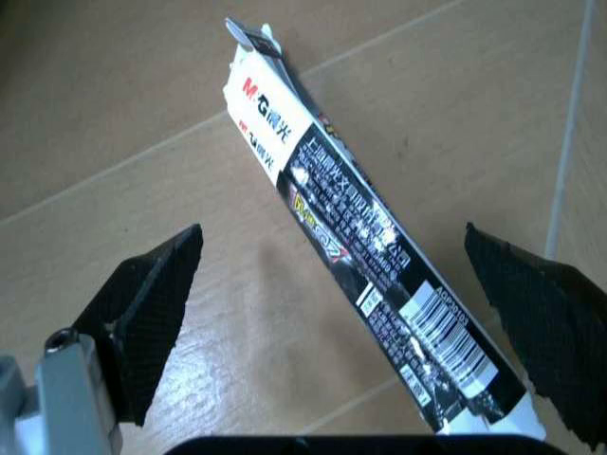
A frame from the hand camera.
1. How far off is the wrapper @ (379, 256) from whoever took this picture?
126 millimetres
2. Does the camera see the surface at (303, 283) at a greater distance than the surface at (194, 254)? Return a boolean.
true
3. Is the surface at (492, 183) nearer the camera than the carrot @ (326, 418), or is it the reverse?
I don't see any carrot in this image.
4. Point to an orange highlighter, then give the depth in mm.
This photo doesn't show any orange highlighter.
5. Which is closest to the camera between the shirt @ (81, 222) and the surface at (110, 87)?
I can't see the shirt here.
